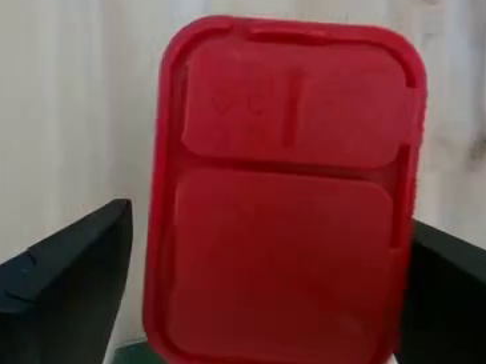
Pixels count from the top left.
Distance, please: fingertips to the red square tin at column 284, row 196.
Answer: About 3.2 cm from the red square tin at column 284, row 196.
